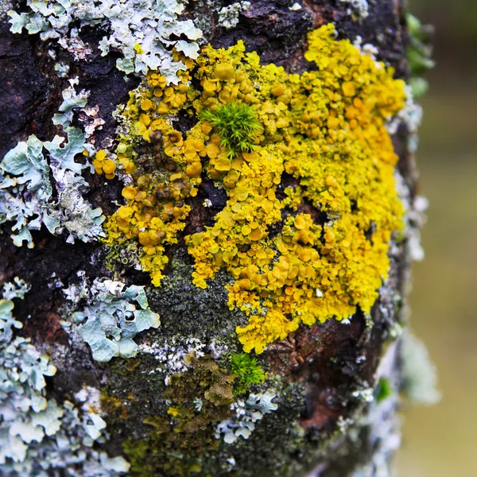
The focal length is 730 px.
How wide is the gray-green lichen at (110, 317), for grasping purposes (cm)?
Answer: 1.4 centimetres
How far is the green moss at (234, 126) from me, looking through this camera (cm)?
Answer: 11.7 centimetres
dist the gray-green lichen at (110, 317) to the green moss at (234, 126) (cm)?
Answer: 3.8 centimetres
